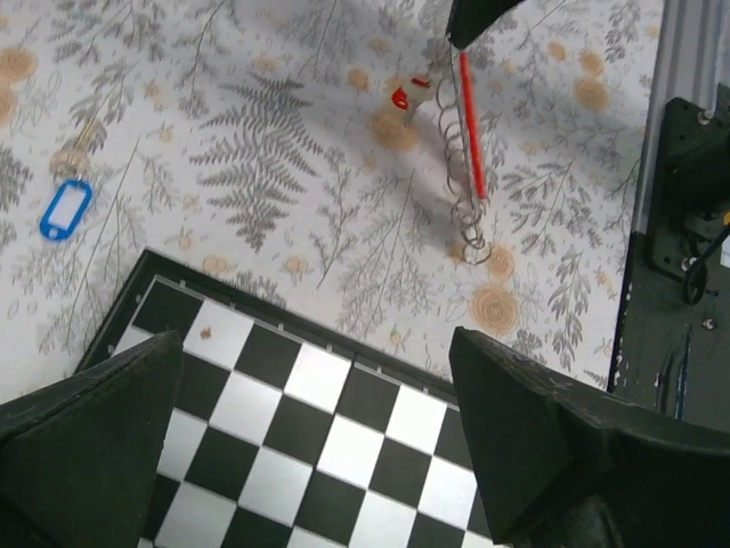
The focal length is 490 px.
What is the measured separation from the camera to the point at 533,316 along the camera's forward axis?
16.09 inches

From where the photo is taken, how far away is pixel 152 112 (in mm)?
366

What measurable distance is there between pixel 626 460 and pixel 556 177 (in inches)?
17.00

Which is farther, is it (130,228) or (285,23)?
(285,23)

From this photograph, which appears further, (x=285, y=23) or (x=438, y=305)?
(x=285, y=23)

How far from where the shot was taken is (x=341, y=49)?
0.44 metres

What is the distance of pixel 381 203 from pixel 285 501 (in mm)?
231

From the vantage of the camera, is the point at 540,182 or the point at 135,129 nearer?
the point at 135,129

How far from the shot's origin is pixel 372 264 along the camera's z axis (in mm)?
381

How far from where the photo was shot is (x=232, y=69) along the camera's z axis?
0.40 m

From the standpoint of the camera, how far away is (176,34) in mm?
393

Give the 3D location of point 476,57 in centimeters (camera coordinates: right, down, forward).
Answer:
(10.5, -20.6, 47.9)

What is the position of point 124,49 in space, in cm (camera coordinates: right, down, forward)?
(-19.2, -17.9, 37.5)

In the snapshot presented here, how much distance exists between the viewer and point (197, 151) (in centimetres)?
36.8

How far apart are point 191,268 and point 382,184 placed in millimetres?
171

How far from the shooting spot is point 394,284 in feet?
1.25

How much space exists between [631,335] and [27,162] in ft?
1.61
